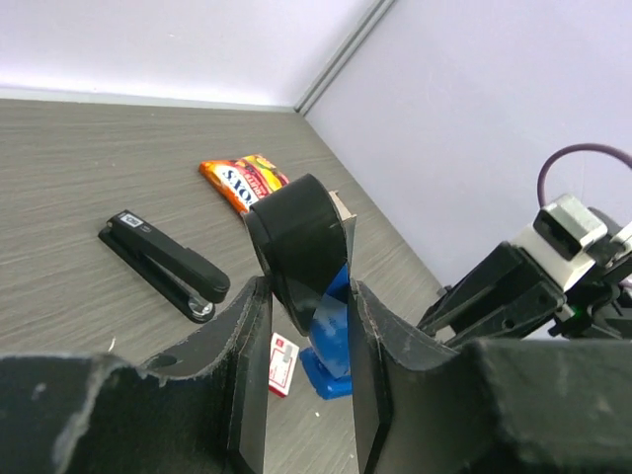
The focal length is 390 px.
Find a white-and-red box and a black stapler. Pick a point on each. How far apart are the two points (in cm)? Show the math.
White-and-red box: at (283, 351), depth ~ 46.7 cm
Black stapler: at (179, 272), depth ~ 40.2 cm
Difference across the image ~ 14.4 cm
Depth difference = 46.7 - 40.2 = 6.5 cm
Straight-line distance = sqrt(difference across the image**2 + depth difference**2) = sqrt(14.4**2 + 6.5**2) = 15.8 cm
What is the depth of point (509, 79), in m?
0.76
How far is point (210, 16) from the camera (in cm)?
59.9
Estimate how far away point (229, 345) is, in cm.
8.2
